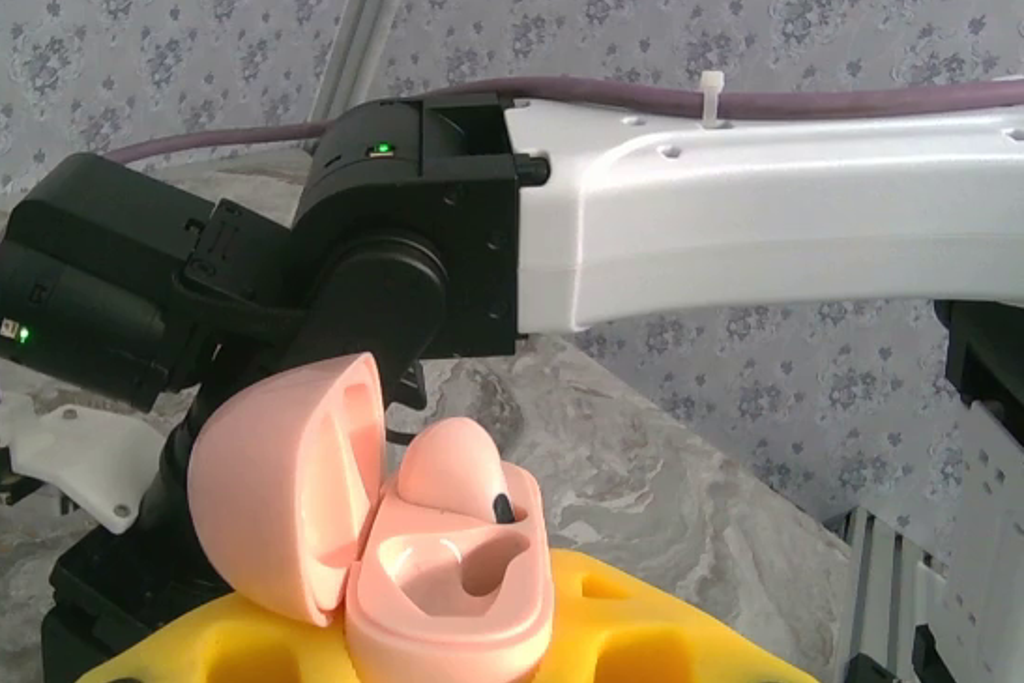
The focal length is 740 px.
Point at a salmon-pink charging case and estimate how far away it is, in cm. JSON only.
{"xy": [444, 590], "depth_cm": 7.7}
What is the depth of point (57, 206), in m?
0.205
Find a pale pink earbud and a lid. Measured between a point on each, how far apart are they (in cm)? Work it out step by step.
Pale pink earbud: pixel (452, 468), depth ~ 8.8 cm
Lid: pixel (285, 468), depth ~ 6.7 cm
Gap in the image plane ~ 1.6 cm
Depth gap = 8.8 - 6.7 = 2.1 cm
Distance = sqrt(gap in the image plane**2 + depth gap**2) = sqrt(1.6**2 + 2.1**2) = 2.6 cm
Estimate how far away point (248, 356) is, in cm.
23.2
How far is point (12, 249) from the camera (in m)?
0.210
